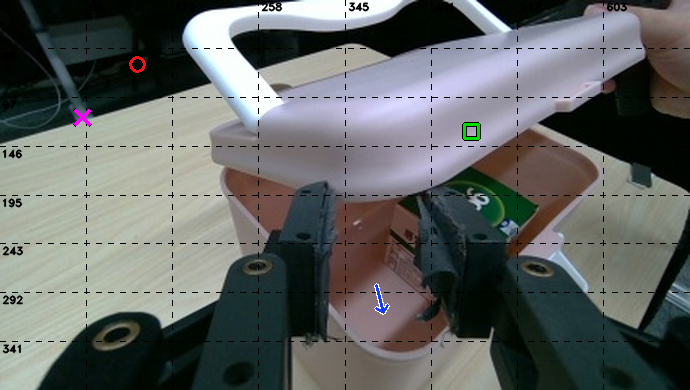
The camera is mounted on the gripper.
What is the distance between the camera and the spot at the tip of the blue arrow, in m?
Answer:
Its depth is about 0.286m.
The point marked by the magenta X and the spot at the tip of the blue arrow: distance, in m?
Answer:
The distance is about 1.717m.
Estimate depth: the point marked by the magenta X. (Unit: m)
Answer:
Roughly 1.489m.
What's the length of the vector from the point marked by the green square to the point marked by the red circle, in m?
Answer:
It comes to 1.747m.
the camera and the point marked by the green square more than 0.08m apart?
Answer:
yep
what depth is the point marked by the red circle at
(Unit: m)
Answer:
It's about 1.500m away.
